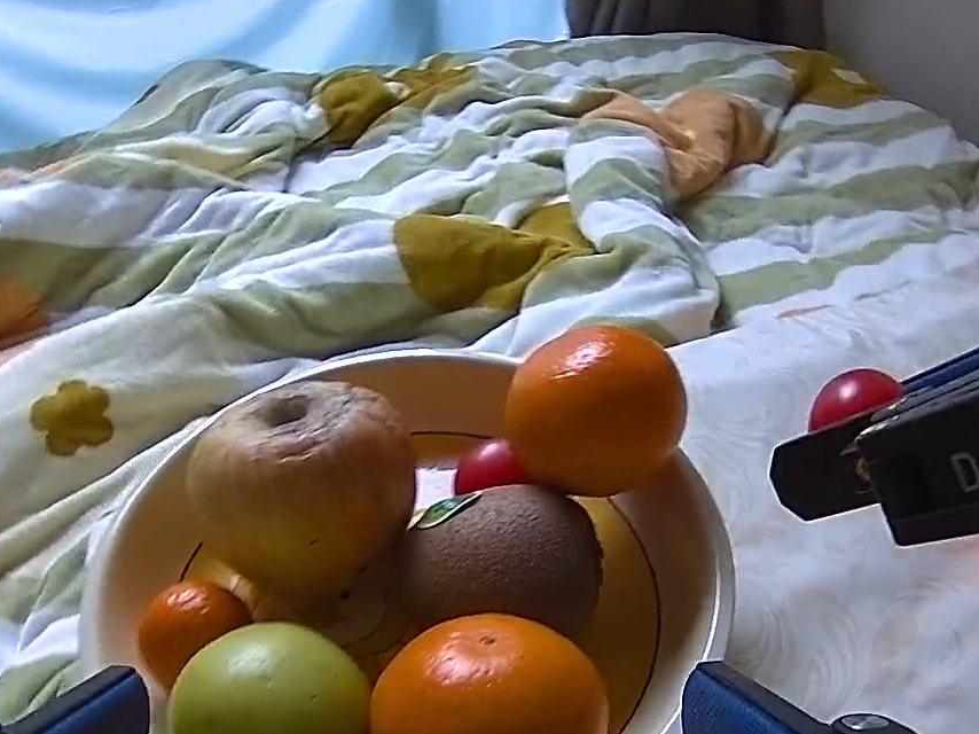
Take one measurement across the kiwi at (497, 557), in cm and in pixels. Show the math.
Physical size ≈ 5.9 cm
Opposite edges: (396, 552), (602, 563)
Size in pixels = √((602 - 396)² + (563 - 552)²) = 206 px
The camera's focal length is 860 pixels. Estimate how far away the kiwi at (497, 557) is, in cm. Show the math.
Depth = focal length × physical size / size in pixels = 860 × 5.9 / 206 = 24.6 cm
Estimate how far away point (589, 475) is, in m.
0.239
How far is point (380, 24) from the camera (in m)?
1.321
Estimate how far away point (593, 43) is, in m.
1.152
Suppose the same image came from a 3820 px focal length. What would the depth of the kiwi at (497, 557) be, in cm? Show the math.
Depth = focal length × physical size / size in pixels = 3820 × 5.9 / 206 = 109.4 cm
